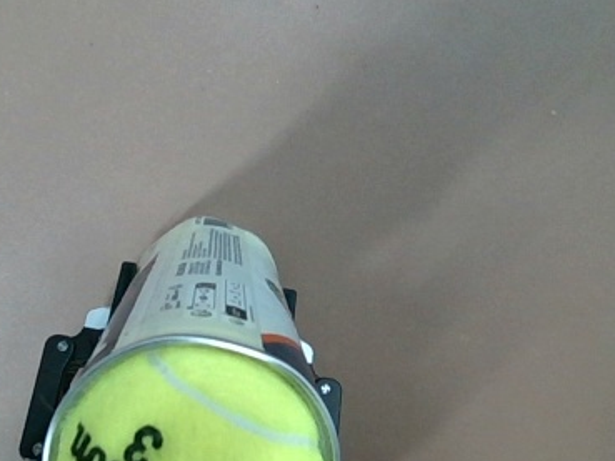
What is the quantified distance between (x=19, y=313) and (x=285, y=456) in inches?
9.72

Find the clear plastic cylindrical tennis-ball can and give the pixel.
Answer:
(210,293)

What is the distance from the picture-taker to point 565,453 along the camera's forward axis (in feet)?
1.33

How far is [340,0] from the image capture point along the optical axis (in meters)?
0.34

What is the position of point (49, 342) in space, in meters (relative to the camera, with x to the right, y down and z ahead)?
(-0.114, 0.049, 0.274)

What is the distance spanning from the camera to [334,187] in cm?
35.7

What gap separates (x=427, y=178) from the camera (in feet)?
1.19

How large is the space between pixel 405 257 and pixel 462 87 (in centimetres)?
9.6

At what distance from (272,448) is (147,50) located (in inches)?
9.59

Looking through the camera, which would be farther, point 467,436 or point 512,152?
point 467,436

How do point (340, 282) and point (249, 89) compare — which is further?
point (340, 282)

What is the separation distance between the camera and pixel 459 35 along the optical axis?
1.155 feet

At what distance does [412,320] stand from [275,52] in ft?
0.55

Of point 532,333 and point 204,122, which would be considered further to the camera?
point 532,333

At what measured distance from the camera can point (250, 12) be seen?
0.34 metres

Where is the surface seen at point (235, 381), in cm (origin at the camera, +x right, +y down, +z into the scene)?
(-1.7, 3.7, 15.3)

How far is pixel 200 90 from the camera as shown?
0.34 meters

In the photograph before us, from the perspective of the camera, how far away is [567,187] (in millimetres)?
374
